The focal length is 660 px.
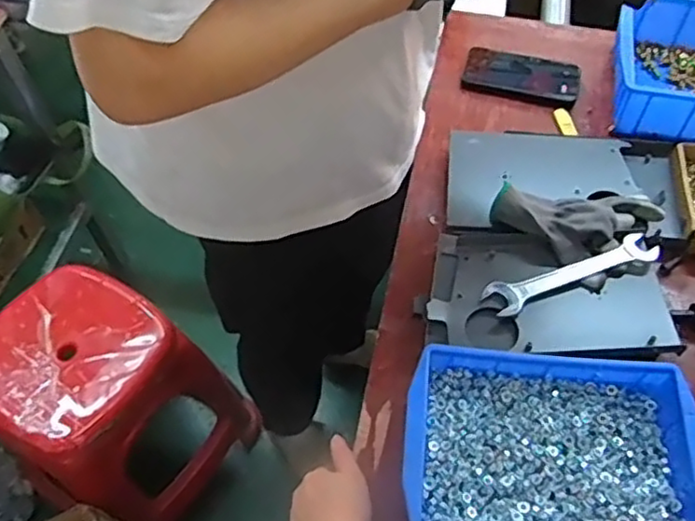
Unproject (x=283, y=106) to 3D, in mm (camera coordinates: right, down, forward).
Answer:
(-63, -153, 667)

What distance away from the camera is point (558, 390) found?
0.614 m

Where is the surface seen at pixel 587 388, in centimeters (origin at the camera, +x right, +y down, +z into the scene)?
(22.9, 12.2, 61.5)

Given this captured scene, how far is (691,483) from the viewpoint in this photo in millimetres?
546

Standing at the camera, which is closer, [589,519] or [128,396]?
[589,519]

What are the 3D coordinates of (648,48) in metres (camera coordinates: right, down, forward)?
(0.435, -0.305, 0.931)

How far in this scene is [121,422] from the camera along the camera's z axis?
3.416ft

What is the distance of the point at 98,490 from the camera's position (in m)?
1.058

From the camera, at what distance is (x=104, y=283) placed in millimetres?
1139

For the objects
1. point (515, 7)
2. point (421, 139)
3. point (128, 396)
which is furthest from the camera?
point (515, 7)

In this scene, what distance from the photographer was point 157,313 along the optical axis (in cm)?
110.2

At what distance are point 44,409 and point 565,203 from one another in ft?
2.668

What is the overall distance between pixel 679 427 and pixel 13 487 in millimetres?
1243

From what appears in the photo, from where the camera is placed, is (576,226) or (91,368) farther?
(91,368)

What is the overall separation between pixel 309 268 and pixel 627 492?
85.4 centimetres

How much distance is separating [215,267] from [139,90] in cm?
86.0

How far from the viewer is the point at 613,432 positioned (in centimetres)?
59.6

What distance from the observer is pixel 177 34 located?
44.4cm

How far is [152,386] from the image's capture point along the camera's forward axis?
1050 mm

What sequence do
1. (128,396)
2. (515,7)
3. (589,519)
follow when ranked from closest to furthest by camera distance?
(589,519) < (128,396) < (515,7)

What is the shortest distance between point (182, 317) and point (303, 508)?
1.204 metres

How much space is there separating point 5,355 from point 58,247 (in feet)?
1.318

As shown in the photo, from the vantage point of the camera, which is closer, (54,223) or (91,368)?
(91,368)
